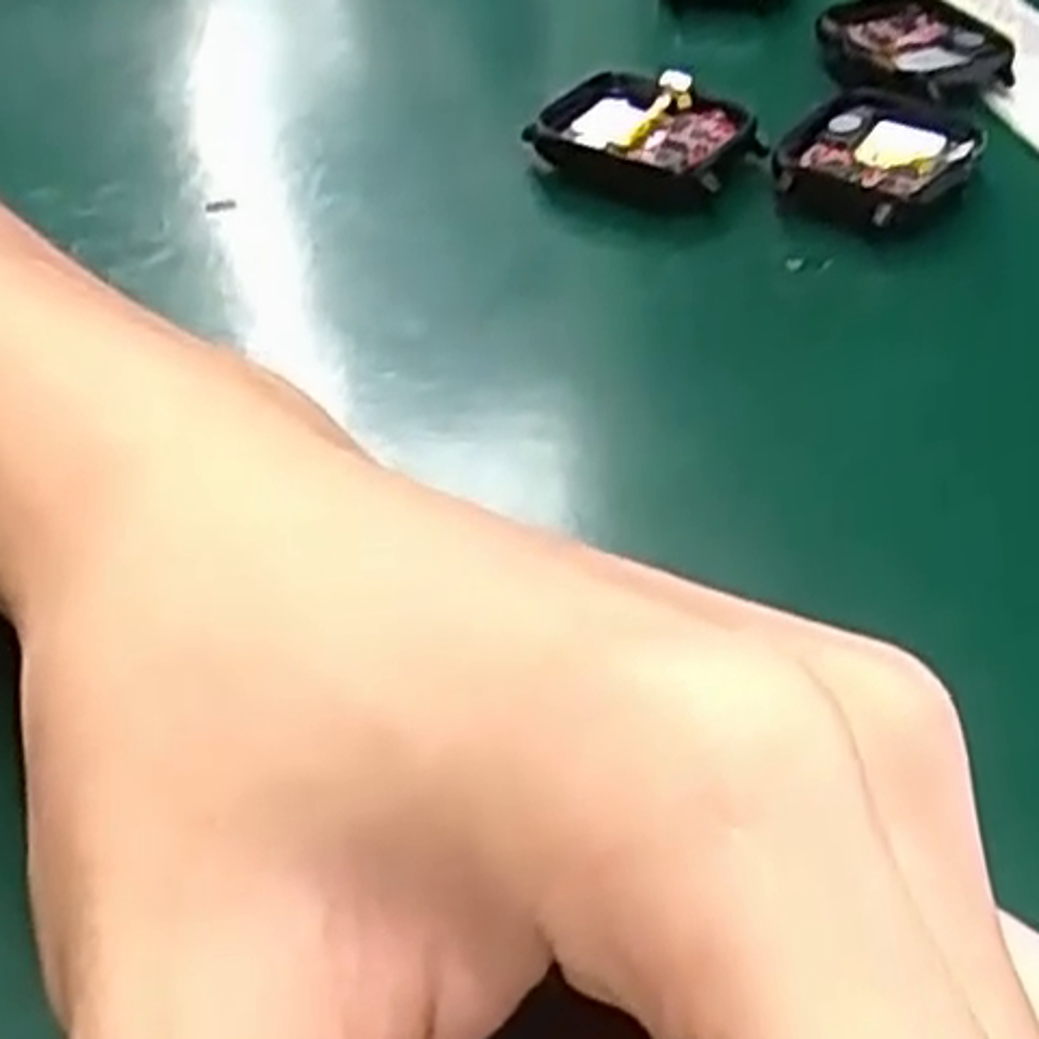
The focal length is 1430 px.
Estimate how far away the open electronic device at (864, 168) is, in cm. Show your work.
Edges: (771, 159), (979, 159)
True size ≈ 4.6 cm
Apparent size = 979 − 771 = 208 px
Distance from the camera = focal length × true size ÷ apparent size = 1430 × 4.6 ÷ 208 = 31.6 cm
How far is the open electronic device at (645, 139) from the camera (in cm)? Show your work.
Edges: (522, 139), (760, 139)
True size ≈ 5.3 cm
Apparent size = 760 − 522 = 238 px
Distance from the camera = focal length × true size ÷ apparent size = 1430 × 5.3 ÷ 238 = 31.8 cm
